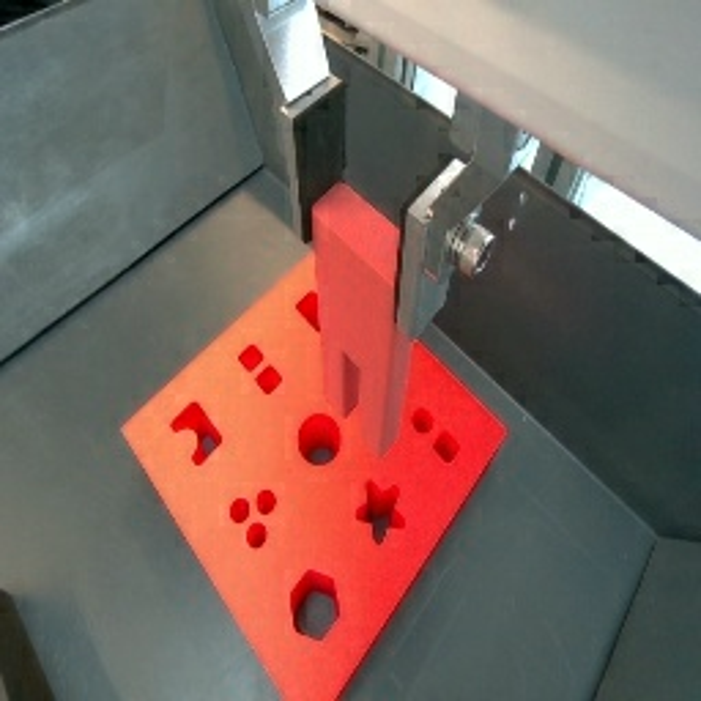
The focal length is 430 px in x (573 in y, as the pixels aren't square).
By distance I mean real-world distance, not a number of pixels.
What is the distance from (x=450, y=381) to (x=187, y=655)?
10.57 inches

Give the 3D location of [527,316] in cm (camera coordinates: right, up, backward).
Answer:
(16.7, 2.3, -38.6)

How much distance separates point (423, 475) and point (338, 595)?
95mm

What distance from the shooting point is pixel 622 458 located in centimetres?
36.9

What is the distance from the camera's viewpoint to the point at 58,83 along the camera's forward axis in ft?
1.48

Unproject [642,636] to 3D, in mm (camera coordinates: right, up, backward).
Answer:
(228, -163, -322)

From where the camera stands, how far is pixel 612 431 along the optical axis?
0.37m

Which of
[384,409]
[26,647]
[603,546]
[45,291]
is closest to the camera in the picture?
[384,409]

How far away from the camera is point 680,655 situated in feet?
0.98

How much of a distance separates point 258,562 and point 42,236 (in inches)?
13.93

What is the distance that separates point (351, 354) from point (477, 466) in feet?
0.68

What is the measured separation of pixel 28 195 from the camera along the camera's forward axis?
0.44 metres

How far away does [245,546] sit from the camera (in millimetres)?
310

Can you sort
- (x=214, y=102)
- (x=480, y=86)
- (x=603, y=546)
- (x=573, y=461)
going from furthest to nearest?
(x=214, y=102)
(x=573, y=461)
(x=603, y=546)
(x=480, y=86)

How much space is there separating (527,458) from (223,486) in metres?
0.28

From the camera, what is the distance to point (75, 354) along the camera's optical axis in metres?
0.44

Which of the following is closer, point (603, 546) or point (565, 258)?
point (565, 258)

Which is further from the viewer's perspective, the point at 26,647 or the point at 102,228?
the point at 102,228

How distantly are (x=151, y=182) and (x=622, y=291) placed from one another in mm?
484

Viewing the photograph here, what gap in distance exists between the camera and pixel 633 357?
0.33 metres

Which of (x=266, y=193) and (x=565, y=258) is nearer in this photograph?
(x=565, y=258)

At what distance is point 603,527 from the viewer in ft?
1.23

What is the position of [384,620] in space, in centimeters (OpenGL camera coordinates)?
(2.9, -13.9, -29.1)
